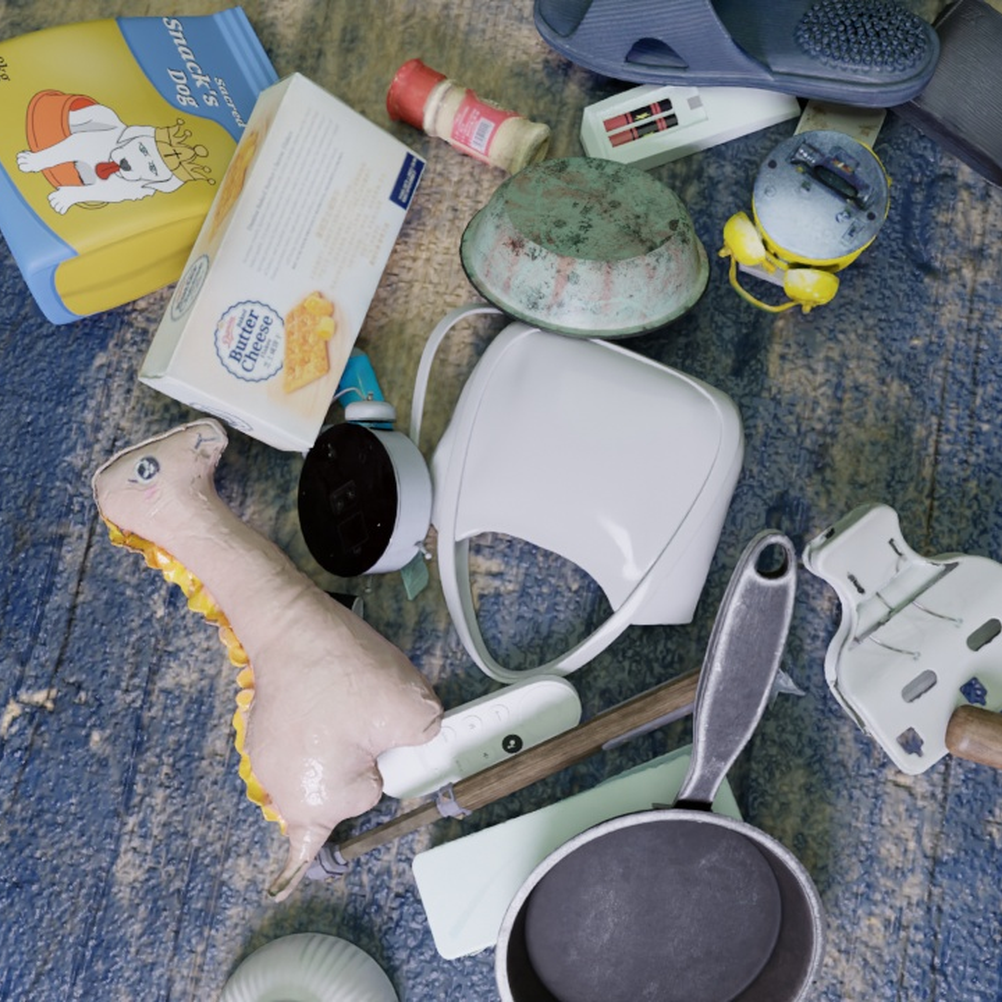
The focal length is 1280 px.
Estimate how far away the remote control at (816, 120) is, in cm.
83.7
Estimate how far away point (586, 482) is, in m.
0.752
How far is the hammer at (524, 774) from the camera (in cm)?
75.3
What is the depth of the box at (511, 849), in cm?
76.8
